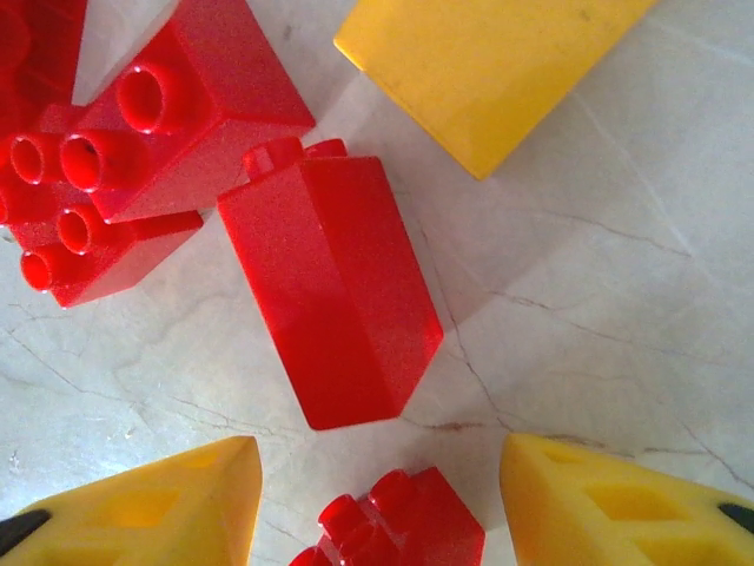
Q1. Alignment to the small red lego, two components please: lateral and vertical. (Unit: mm)
A1. 3 to the right and 6 down

Q2. I want to know how far the small red lego is from the camera. (Unit: mm)
A2. 85

